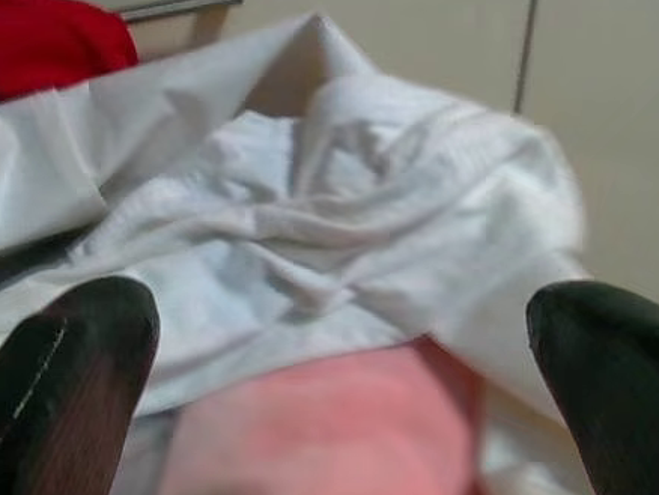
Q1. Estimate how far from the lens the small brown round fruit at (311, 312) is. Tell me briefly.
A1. This image doesn't seem to have a small brown round fruit in it.

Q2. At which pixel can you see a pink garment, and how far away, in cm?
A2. (324, 488), 19.6cm

